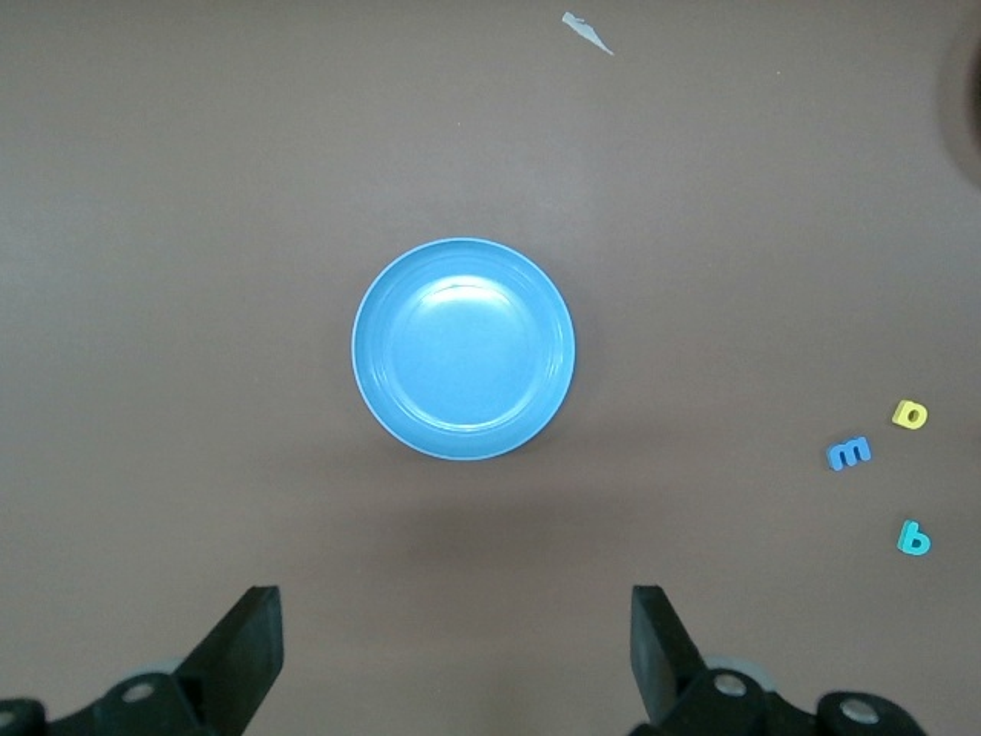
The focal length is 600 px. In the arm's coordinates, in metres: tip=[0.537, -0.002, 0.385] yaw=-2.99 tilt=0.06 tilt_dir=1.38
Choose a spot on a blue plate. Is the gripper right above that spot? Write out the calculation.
Blue plate: pixel (465, 341)
Where the gripper would land: (492, 382)
Error right in the picture ≈ -0.025 m
Error up in the picture ≈ 0.037 m
Picture right, in the arm's axes = (cos(yaw), sin(yaw)) = (cos(-2.99), sin(-2.99)) = (-0.989, -0.151)
Picture up, in the arm's axes = (-sin(yaw), cos(yaw)) = (0.151, -0.989)
Move = error right * picture right + error up * picture up = -0.025 * (-0.989, -0.151) + 0.037 * (0.151, -0.989) = (0.030, -0.033) m
New position = tip + move = (0.537, -0.002) + (0.030, -0.033) = (0.567, -0.035) m
Distance to move = sqrt(0.030^2 + (-0.033)^2) = 0.045 m
Lined up (within 0.02 m)? 0.045 >= 0.02, so no
